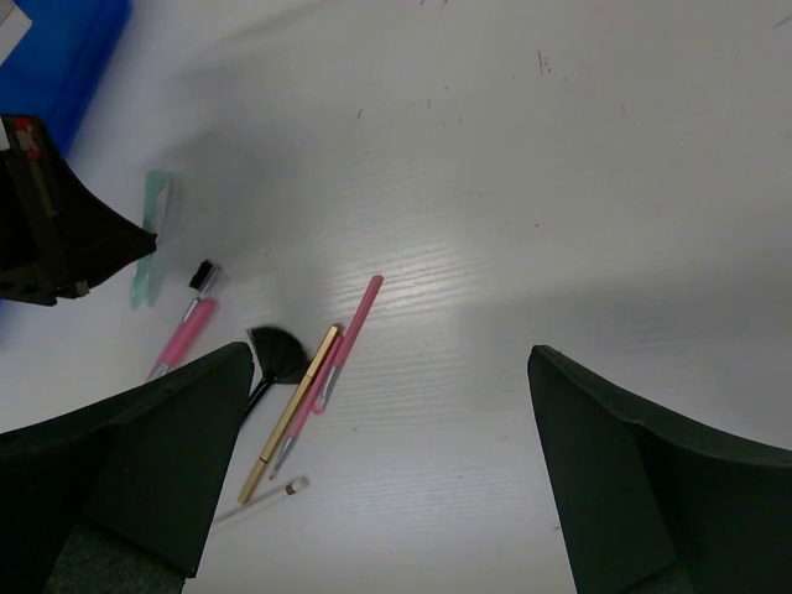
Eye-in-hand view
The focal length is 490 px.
For alignment with the gold pencil at pixel <256, 473>, what lateral step should the arm take?
=> left: 4.0 inches
How far must the fingertips go to be at the thin black fan brush?
=> 8.1 inches
How far off is the gold pencil at pixel <256, 473> from whoever took this picture?
=> 13.7 inches
Tell me how much farther the gripper must advance to line up with the pink pencil at pixel <369, 296>.
=> 4.8 inches
need to line the fingers up with the pink pencil at pixel <369, 296>, which way, left or right?
=> left
